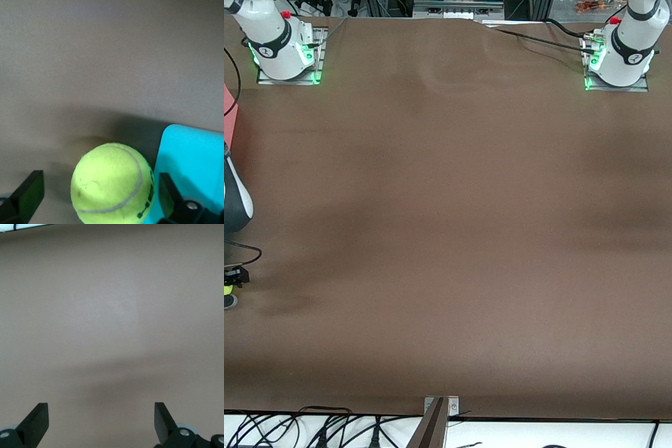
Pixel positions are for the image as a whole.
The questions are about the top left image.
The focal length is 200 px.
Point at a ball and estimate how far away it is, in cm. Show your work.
Position in the image: (111, 186)
Edge pixels: (71, 184), (153, 184)
Size in pixels = 153 - 71 = 82 px
True size ~ 5.9 cm
Distance = focal length * true size / size in pixels = 200 * 5.9 / 82 = 14.4 cm
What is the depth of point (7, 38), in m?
0.155
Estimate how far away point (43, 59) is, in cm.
16.4
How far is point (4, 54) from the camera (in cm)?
15.6
